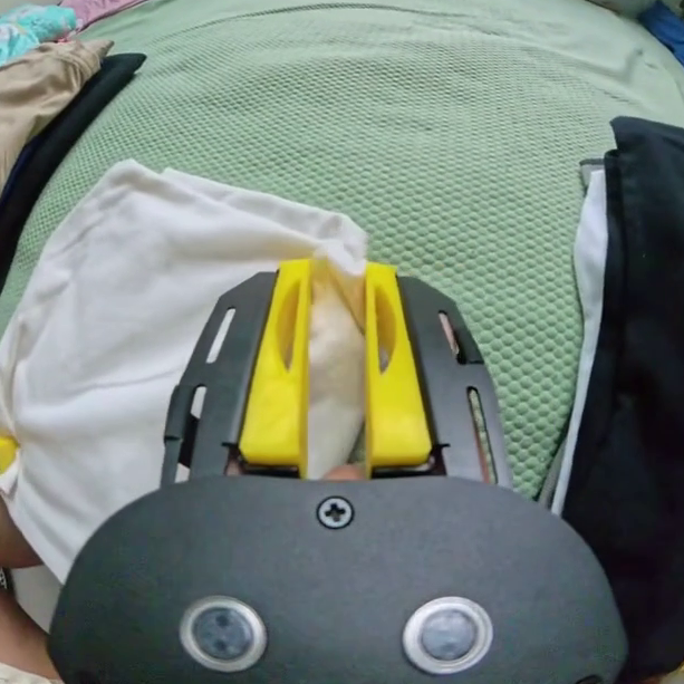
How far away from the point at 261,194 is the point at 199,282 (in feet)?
0.265

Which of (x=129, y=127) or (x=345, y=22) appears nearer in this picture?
(x=129, y=127)

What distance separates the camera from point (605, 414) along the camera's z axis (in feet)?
0.430

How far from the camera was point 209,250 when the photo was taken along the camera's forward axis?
185 mm

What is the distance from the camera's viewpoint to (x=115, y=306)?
175mm

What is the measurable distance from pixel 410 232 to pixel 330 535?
0.195 metres

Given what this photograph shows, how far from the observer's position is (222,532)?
4.9cm

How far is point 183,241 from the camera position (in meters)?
0.185

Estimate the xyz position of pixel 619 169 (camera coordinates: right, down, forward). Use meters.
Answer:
(0.205, -0.113, 0.147)

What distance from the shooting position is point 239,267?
18.5cm

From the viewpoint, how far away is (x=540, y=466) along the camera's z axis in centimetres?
16.3

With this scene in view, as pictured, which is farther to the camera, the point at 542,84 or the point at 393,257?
the point at 542,84

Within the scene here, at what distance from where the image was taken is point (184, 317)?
17.9cm

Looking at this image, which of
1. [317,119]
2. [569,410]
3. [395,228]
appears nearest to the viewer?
[569,410]

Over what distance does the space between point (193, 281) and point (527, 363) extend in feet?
0.702

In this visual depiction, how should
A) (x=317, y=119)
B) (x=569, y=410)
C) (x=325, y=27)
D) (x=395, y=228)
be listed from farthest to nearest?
1. (x=325, y=27)
2. (x=317, y=119)
3. (x=395, y=228)
4. (x=569, y=410)

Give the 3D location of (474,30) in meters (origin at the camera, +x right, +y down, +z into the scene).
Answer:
(0.216, -0.477, 0.301)

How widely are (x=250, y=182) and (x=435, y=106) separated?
0.650ft

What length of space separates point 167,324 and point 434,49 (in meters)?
0.417

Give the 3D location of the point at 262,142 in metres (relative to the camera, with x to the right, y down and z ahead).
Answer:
(-0.073, -0.176, 0.237)

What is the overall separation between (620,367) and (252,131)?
336 mm

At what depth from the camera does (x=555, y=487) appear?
0.146 m

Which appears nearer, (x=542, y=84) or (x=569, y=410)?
(x=569, y=410)
